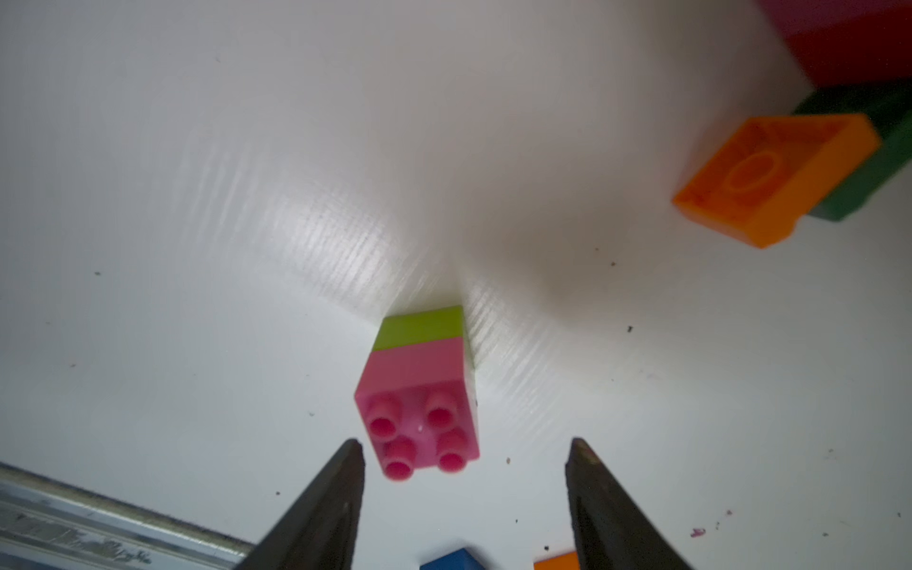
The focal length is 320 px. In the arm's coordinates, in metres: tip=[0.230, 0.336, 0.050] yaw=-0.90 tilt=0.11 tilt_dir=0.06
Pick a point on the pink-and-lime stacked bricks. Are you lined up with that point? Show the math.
Pink-and-lime stacked bricks: at (419, 390)
Where the gripper would land: (462, 455)
Offset right in the picture ≈ -0.012 m
Offset up in the picture ≈ 0.021 m
Picture right, in the arm's axes = (cos(yaw), sin(yaw)) = (cos(-0.90), sin(-0.90)) = (0.622, -0.783)
Picture up, in the arm's axes = (-sin(yaw), cos(yaw)) = (0.783, 0.622)
Move = offset right × picture right + offset up × picture up = -0.012 × (0.622, -0.783) + 0.021 × (0.783, 0.622) = (0.009, 0.022) m
Target = tip + move = (0.230, 0.336) + (0.009, 0.022) = (0.239, 0.358) m
Distance to move = √(0.009² + 0.022²) = 0.024 m
Lined up (within 0.02 m)? 0.024 ≥ 0.02, so no
